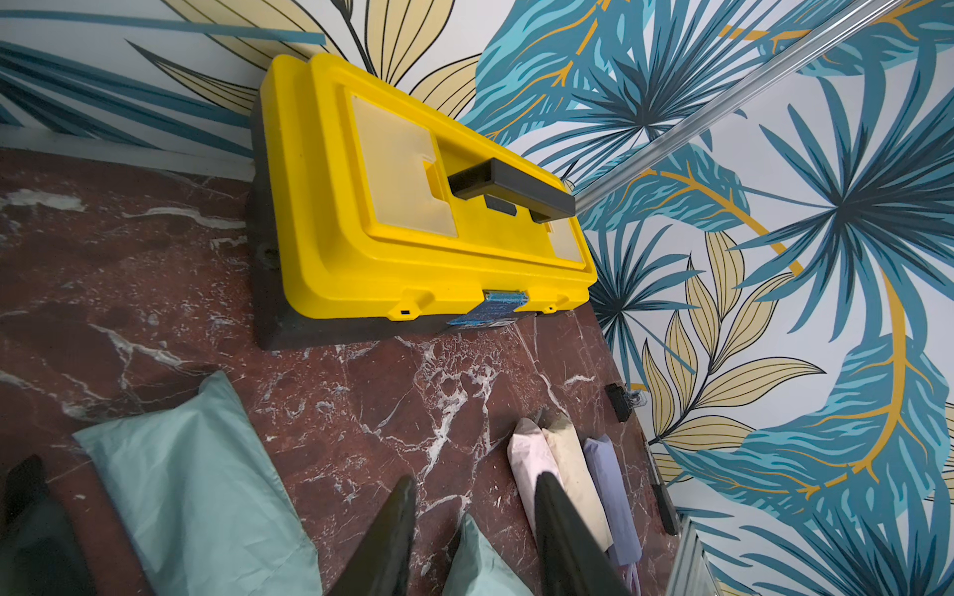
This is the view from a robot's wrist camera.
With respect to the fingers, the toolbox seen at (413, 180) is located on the left.
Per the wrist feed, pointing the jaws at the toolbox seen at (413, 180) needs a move up.
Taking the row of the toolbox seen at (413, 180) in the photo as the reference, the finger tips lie below it.
